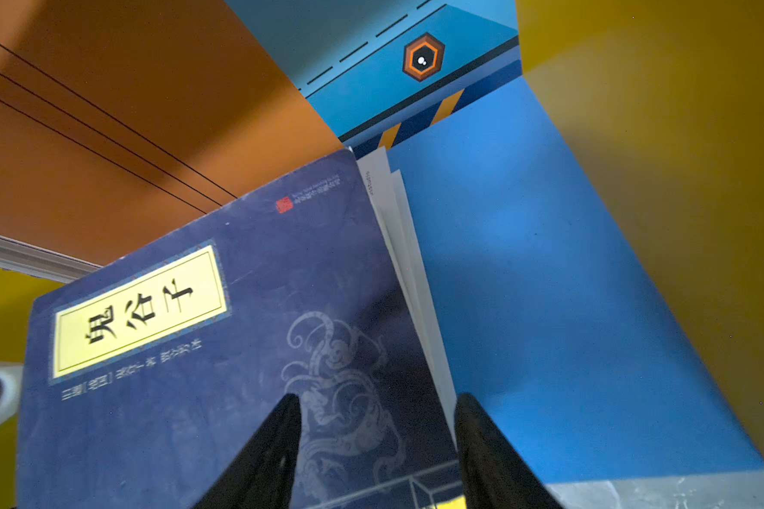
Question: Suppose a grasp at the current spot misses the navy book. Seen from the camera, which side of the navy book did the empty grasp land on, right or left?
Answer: right

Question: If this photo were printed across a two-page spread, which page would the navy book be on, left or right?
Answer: left

